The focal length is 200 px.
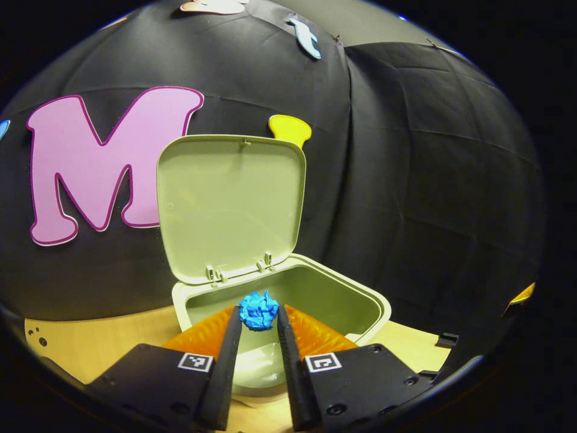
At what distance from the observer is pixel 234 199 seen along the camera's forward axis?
0.22 m

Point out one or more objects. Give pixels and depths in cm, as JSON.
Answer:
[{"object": "crumpled paper", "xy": [258, 310], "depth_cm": 13.3}]

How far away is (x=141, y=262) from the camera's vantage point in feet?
0.95

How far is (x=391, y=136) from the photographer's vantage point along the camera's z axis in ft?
2.14

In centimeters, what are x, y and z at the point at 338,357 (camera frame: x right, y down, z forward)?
(2.5, 6.8, 6.0)

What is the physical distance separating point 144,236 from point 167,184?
20.6 centimetres

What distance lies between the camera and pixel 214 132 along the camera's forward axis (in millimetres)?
322

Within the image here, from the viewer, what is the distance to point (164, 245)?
17.4cm

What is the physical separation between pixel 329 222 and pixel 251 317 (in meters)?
0.69

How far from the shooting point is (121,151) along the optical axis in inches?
8.41

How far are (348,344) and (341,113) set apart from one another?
81.9cm

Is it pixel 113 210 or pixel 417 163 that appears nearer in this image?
pixel 113 210

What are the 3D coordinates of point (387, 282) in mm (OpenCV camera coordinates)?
(435, 309, 700)

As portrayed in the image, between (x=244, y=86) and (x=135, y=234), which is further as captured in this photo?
(x=244, y=86)

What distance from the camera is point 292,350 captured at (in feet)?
0.25

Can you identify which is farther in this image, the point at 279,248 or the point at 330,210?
the point at 330,210

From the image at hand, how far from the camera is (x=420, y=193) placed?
1.992ft

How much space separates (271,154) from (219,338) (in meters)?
0.22
